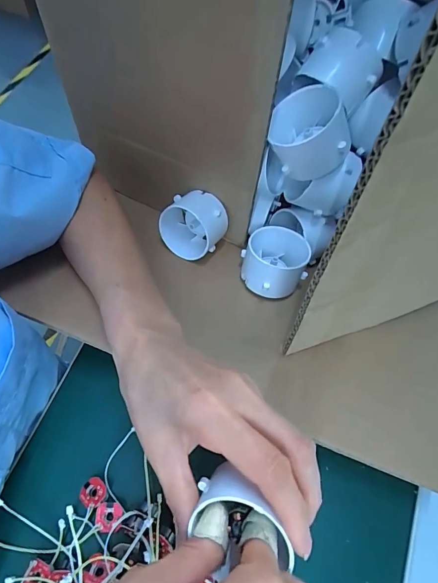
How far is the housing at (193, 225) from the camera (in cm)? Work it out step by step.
Endpoints: (193, 190), (193, 261)
Real size ≈ 6.2 cm
Apparent size = 261 - 190 = 71 px
Focal length ≈ 370 px
Distance from the camera = focal length · real size / apparent size = 370 · 6.2 / 71 = 32.3 cm
